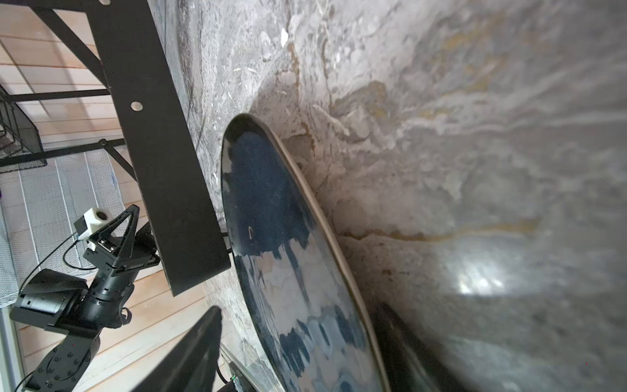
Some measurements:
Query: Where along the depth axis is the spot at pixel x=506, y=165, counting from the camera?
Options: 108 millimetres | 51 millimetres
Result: 51 millimetres
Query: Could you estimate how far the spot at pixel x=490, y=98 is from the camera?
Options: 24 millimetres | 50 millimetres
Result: 50 millimetres
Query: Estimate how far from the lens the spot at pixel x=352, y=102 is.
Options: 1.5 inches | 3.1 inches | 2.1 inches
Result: 3.1 inches
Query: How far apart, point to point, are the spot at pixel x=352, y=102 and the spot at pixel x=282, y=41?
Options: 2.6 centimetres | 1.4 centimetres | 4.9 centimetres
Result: 4.9 centimetres
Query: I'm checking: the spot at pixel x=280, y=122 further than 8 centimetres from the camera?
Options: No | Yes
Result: Yes
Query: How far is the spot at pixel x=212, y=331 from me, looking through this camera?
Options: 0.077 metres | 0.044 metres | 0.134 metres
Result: 0.077 metres
